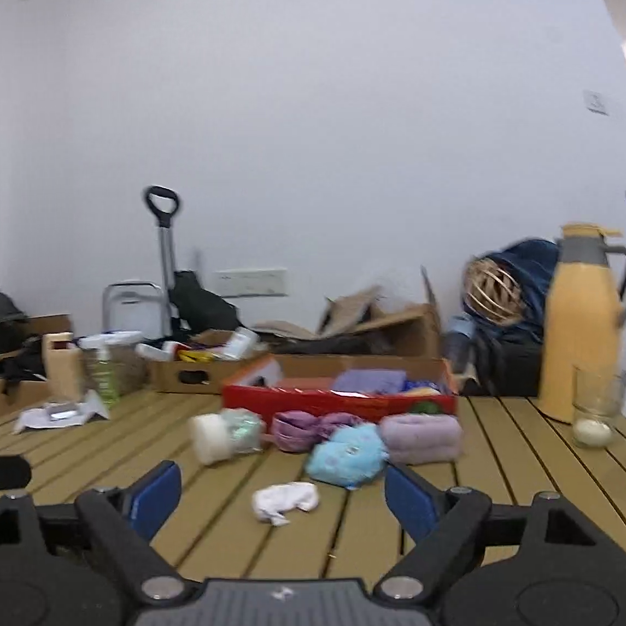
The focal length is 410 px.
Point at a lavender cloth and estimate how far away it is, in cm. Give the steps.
Location: (379, 381)
Edges: (334, 381), (405, 381)
Size in the image = 405 - 334 = 71 px
True size ~ 12.3 cm
Depth = focal length * true size / size in the image = 410 * 12.3 / 71 = 71.0 cm
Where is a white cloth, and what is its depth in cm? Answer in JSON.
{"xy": [275, 499], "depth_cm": 37.9}
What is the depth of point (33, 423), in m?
0.647
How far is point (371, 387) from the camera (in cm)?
67.5
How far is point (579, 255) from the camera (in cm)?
48.7
